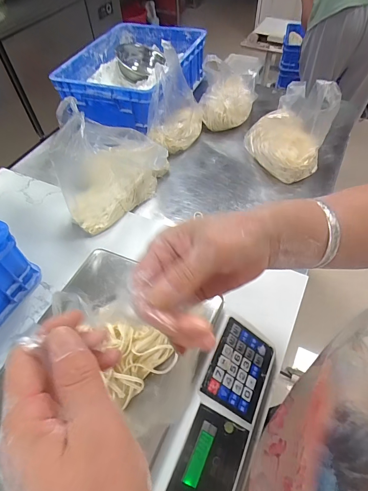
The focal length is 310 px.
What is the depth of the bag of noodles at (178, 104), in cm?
78.1
